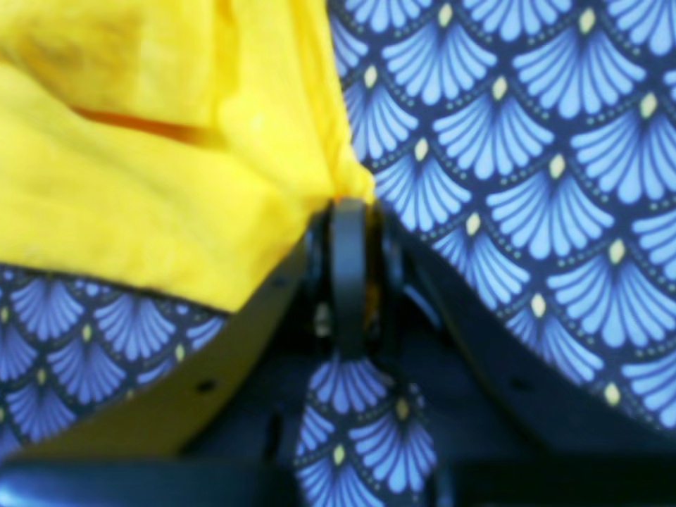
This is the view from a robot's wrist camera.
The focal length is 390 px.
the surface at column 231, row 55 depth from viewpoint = 12.7 cm.
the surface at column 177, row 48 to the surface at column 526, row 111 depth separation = 2.4 cm.
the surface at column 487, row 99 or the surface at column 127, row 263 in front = The surface at column 487, row 99.
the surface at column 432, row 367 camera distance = 7.9 cm.
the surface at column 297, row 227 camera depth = 11.8 cm.
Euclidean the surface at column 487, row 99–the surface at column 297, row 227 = 6.6 cm.
